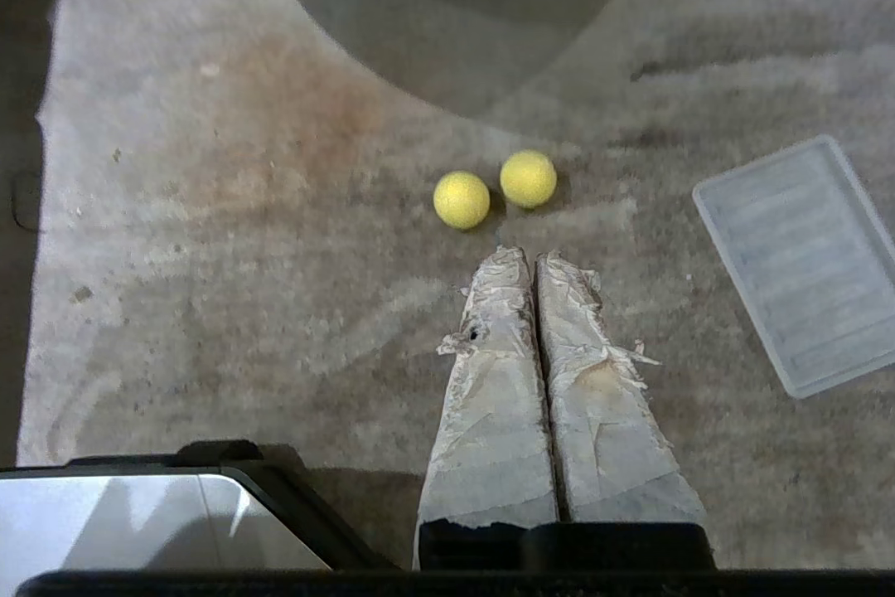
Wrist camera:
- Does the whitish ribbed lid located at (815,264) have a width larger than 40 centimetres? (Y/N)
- N
